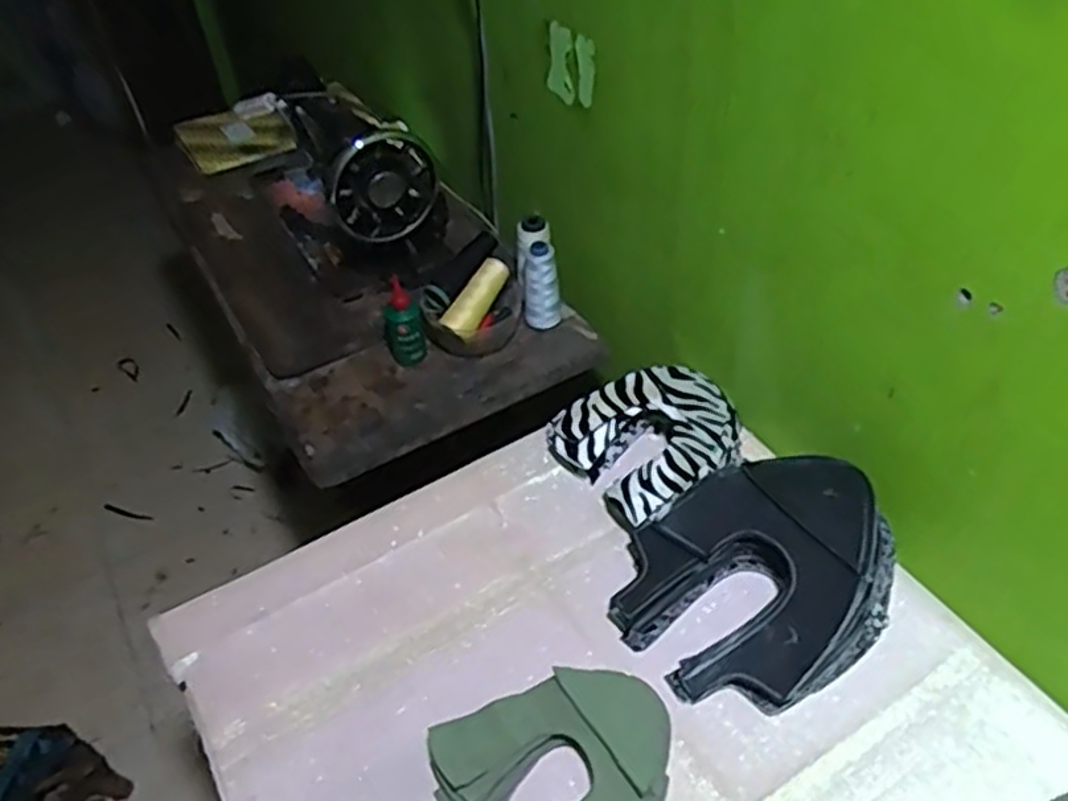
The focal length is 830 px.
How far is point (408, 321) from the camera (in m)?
0.961
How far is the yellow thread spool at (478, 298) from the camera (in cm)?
100.7
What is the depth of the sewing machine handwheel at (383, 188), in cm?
99.3
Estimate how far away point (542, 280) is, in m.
0.999
